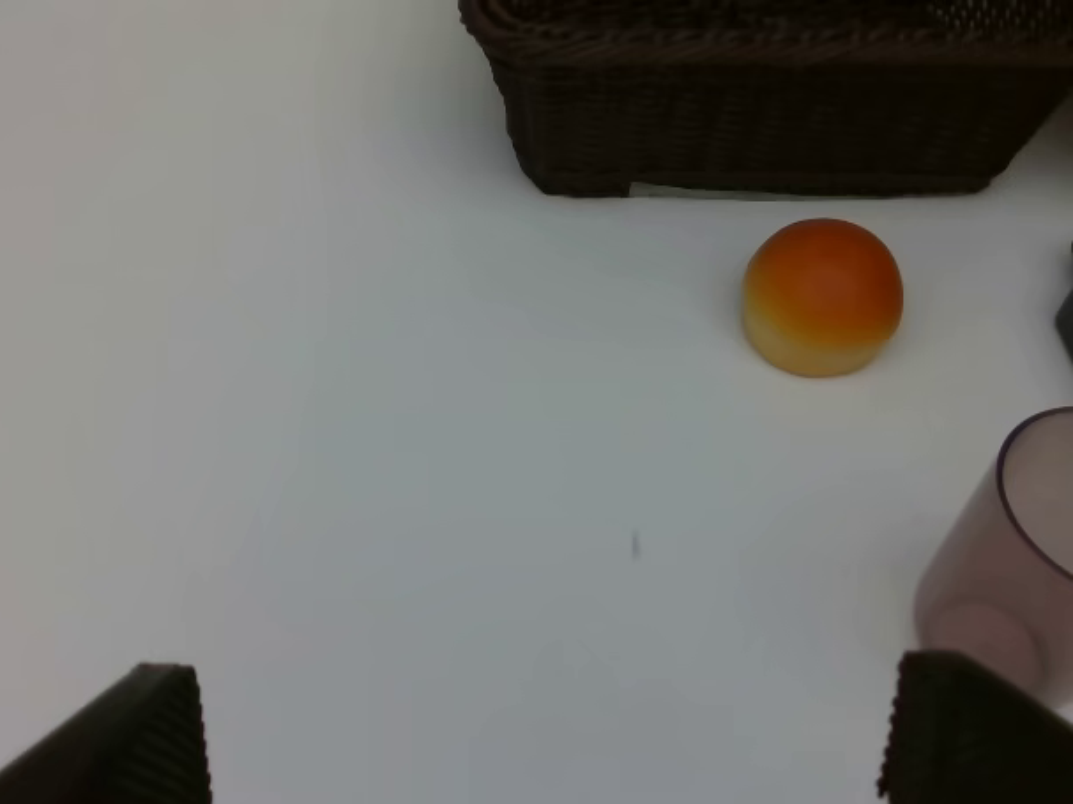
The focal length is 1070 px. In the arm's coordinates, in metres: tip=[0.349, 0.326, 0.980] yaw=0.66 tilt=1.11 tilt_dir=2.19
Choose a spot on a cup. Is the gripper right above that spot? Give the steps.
Cup: at (1010, 550)
Where the gripper would land: below the image
Gap right in the image ≈ 0.149 m
Gap up in the image ≈ 0.116 m
Image right, in the arm's axes = (cos(yaw), sin(yaw)) = (cos(0.66), sin(0.66)) = (0.790, 0.613)
Image up, in the arm's axes = (-sin(yaw), cos(yaw)) = (-0.613, 0.790)
Move = gap right * image right + gap up * image up = 0.149 * (0.790, 0.613) + 0.116 * (-0.613, 0.790) = (0.047, 0.183) m
New position = tip + move = (0.349, 0.326) + (0.047, 0.183) = (0.396, 0.509) m
Length of the move = sqrt(0.047^2 + 0.183^2) = 0.189 m
Lined up (within 0.02 m)? 0.189 >= 0.02, so no
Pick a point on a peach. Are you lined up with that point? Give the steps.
Peach: at (822, 294)
Where the gripper would land: below the image
Gap right in the image ≈ 0.138 m
Gap up in the image ≈ 0.269 m
Image right, in the arm's axes = (cos(yaw), sin(yaw)) = (cos(0.66), sin(0.66)) = (0.790, 0.613)
Image up, in the arm's axes = (-sin(yaw), cos(yaw)) = (-0.613, 0.790)
Move = gap right * image right + gap up * image up = 0.138 * (0.790, 0.613) + 0.269 * (-0.613, 0.790) = (-0.056, 0.297) m
New position = tip + move = (0.349, 0.326) + (-0.056, 0.297) = (0.293, 0.623) m
Length of the move = sqrt((-0.056)^2 + 0.297^2) = 0.302 m
Lined up (within 0.02 m)? 0.302 >= 0.02, so no
